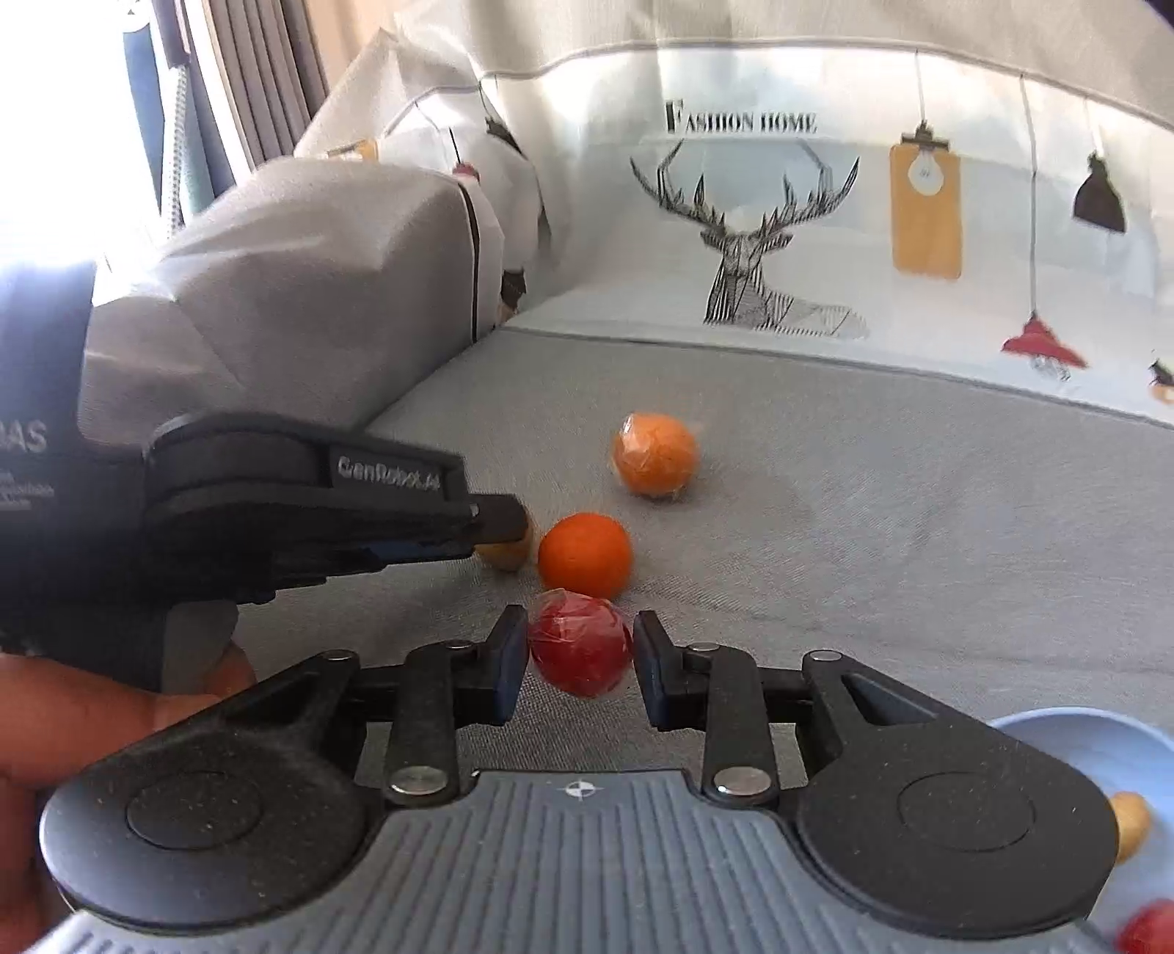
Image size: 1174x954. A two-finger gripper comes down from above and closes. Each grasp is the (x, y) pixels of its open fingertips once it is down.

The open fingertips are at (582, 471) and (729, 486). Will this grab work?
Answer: Yes

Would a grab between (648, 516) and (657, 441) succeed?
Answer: Yes

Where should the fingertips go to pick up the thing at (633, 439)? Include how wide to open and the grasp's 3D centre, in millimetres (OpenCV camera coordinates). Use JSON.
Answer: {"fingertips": [[574, 462], [743, 486]], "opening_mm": 87, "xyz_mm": [36, -10, 266]}

